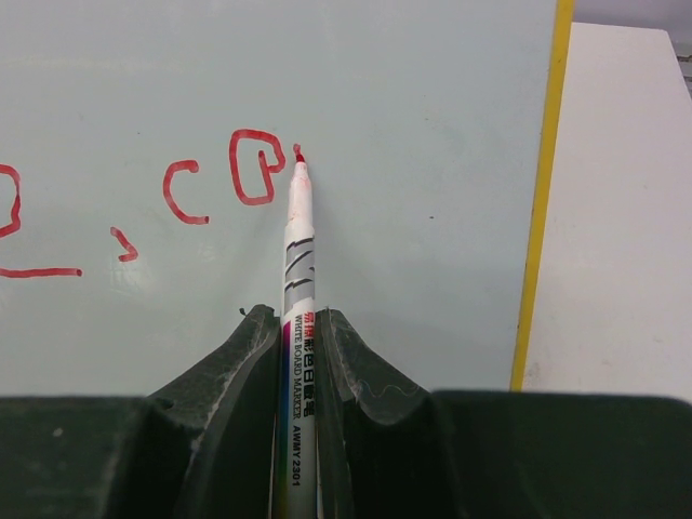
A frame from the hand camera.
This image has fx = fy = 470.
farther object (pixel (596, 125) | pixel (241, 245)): pixel (596, 125)
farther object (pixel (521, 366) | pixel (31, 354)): pixel (521, 366)
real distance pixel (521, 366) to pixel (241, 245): 152 mm
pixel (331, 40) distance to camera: 159 mm
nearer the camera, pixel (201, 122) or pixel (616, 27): pixel (201, 122)
